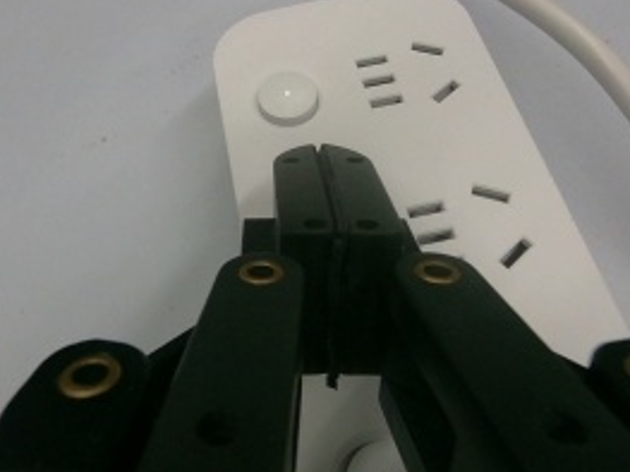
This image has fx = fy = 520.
Tell me how far into the scene the spot at pixel (439, 61) sits, measured from the camera. (in centimetres) Return JSON.
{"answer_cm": 13.1}
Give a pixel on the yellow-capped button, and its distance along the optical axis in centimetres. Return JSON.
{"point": null, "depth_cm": null}
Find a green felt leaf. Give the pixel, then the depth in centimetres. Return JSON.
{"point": null, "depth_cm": null}
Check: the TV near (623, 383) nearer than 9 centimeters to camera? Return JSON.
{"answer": null}
Of the spot at pixel (616, 97) and the spot at pixel (312, 432), which one is farther from the camera? Return JSON.
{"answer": "spot at pixel (616, 97)"}
Hey, which is nearer the camera, the strip near (444, 135) or the spot at pixel (125, 291)? Return JSON.
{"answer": "strip near (444, 135)"}
Where along the depth axis is the round button near (286, 97), counting from the camera? (in centimetres) Return JSON.
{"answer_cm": 12.8}
